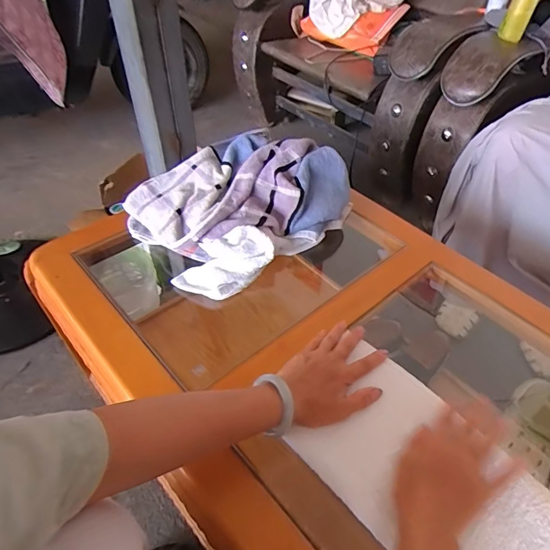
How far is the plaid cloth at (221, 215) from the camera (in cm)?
71.1
